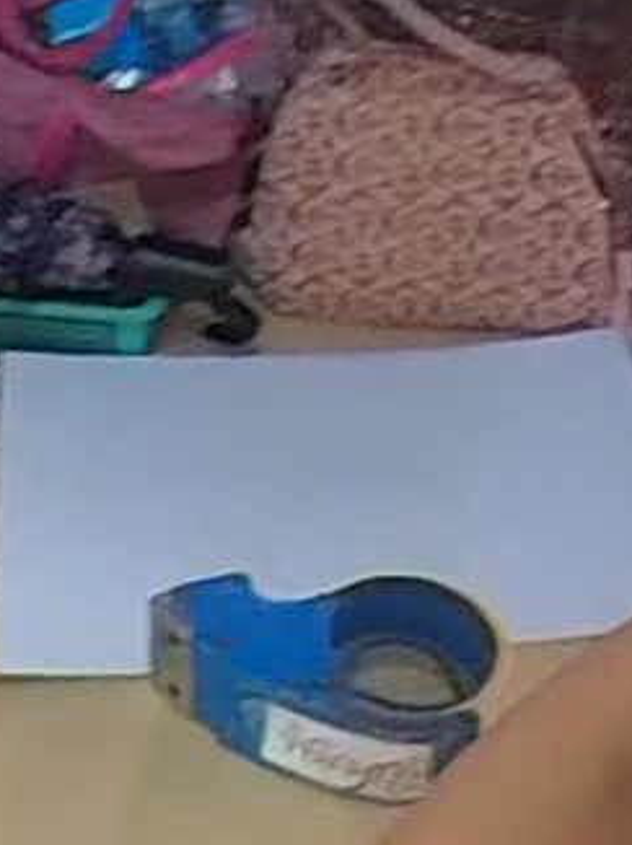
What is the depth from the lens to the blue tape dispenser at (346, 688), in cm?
72.8
